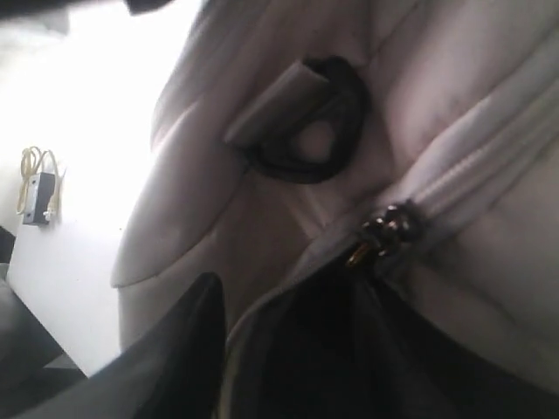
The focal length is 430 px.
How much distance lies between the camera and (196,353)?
0.294 feet

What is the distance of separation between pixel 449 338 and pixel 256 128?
81 millimetres

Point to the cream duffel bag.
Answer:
[454, 113]

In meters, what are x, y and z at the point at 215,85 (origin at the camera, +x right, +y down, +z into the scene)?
(-0.019, -0.032, 0.130)

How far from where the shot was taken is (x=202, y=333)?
0.309 ft

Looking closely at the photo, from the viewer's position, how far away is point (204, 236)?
0.461ft

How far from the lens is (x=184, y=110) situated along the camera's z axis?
13.3 cm

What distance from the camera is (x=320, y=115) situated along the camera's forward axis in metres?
0.130

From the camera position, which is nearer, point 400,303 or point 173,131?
point 400,303

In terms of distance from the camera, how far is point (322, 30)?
12.4 centimetres

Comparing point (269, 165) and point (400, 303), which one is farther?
point (269, 165)

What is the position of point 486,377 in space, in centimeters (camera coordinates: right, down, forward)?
(3.2, 2.9, 6.8)

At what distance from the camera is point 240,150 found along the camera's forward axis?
0.142 meters

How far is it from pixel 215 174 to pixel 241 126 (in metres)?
0.018

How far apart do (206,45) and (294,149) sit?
41 millimetres

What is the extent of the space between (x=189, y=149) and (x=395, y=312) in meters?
0.077

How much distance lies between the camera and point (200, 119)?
132 mm

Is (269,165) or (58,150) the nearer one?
(269,165)
